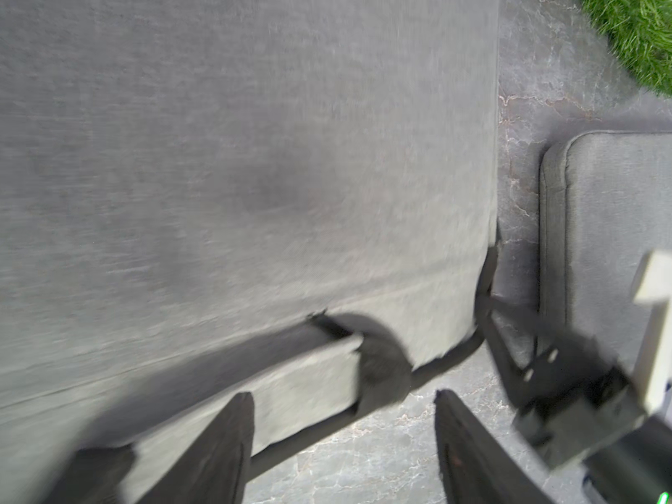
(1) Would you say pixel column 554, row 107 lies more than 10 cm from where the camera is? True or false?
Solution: True.
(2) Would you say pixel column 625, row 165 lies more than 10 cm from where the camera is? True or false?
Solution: True.
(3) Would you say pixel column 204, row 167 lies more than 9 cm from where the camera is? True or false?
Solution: True.
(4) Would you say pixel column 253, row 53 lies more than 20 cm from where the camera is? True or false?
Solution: False.
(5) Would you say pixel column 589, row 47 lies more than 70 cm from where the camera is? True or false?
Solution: False.
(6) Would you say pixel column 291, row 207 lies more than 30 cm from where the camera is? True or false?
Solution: False.
